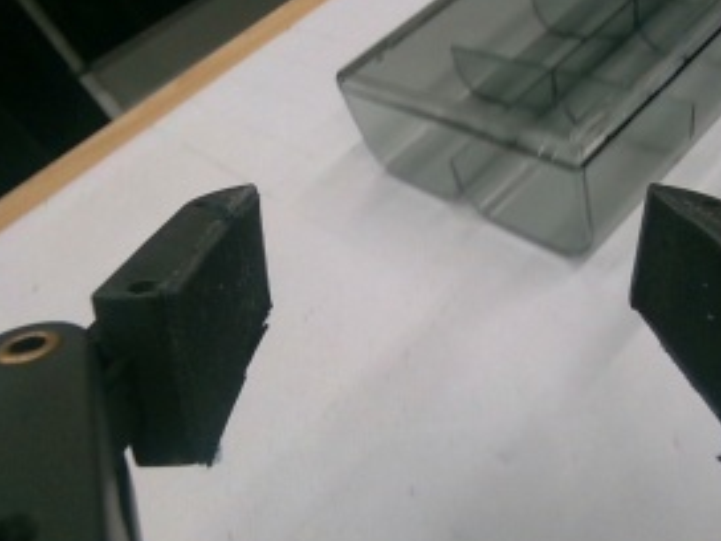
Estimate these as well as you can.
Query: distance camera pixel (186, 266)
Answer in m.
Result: Pixel (186, 266) sits about 0.083 m away.
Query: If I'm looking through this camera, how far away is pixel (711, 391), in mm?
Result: I'd say 83 mm.
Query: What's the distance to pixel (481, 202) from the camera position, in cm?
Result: Depth: 21.9 cm.
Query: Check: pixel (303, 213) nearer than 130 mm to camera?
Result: No.
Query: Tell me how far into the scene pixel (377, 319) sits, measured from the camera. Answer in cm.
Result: Around 21.0 cm.
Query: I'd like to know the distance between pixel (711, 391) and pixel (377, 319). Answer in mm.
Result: It comes to 135 mm.
